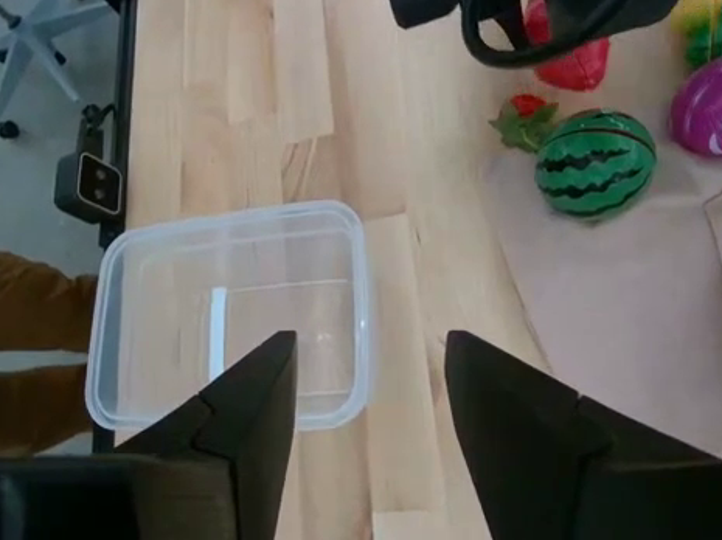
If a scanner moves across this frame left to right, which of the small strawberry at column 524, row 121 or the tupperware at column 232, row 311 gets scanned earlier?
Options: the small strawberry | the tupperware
the tupperware
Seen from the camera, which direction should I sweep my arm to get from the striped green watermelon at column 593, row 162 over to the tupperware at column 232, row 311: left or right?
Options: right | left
left
